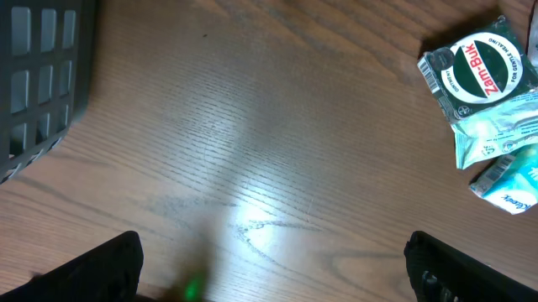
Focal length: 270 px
[request] Measure the sideways offset of the teal packet at [505, 185] from the jaws.
[reply] Around 22.5 cm right.
[request] Tool tip moves 30 cm along its heading. Still short of the teal packet at [505, 185] afterwards? (Y/N)
[reply] N
